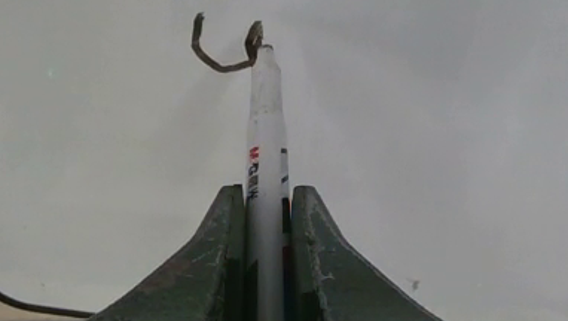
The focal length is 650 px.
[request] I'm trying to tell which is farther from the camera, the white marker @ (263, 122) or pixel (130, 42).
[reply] pixel (130, 42)
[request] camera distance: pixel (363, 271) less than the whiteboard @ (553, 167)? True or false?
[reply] True
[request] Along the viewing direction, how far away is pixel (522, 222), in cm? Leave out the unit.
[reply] 25.5
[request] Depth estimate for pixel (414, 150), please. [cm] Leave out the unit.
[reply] 23.1
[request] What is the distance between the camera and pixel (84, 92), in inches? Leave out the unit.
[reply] 8.7
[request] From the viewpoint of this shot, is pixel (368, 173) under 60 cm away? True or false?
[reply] True
